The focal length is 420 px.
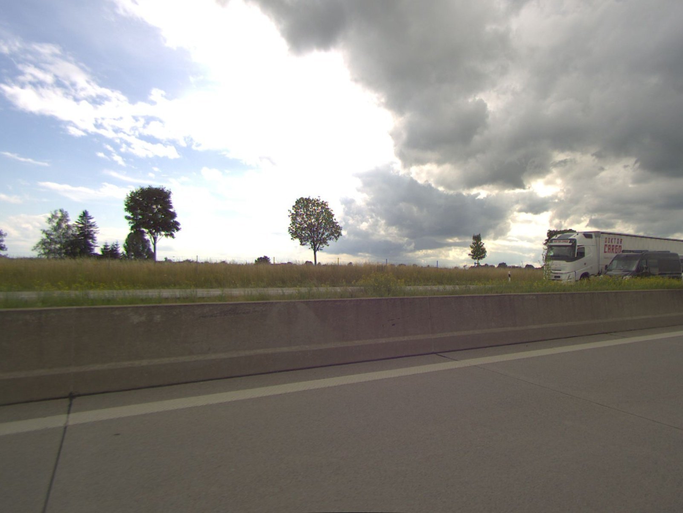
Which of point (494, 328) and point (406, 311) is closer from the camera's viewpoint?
point (406, 311)

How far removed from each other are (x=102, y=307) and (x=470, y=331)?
18.6 feet

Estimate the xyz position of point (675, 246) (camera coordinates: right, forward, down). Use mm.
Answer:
(28773, 35133, -825)

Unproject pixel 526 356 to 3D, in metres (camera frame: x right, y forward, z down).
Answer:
(2.92, 6.50, 1.51)

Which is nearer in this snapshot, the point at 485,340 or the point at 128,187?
the point at 485,340

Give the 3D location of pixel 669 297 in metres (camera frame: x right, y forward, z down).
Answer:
(8.93, 11.09, 1.07)

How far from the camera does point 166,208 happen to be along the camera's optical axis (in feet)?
111

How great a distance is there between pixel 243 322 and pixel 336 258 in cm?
2746

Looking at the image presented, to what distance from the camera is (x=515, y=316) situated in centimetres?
804

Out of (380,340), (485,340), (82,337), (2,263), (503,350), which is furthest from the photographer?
(2,263)

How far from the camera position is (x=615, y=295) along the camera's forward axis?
9.88 m

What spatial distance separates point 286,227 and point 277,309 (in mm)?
35070

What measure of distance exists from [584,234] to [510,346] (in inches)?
1057

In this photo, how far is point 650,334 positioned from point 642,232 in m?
29.7

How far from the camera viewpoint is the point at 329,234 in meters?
41.1

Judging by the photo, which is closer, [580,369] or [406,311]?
[580,369]

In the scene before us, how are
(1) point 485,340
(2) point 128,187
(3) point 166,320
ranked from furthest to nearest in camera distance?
(2) point 128,187 > (1) point 485,340 > (3) point 166,320

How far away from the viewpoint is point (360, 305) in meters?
6.42

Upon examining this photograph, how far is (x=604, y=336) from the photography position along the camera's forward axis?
8.32 m

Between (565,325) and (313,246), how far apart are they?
3336 centimetres

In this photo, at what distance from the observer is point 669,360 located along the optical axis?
6.36 meters

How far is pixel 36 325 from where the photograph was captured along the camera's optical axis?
4.54m

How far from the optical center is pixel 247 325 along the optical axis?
556 cm
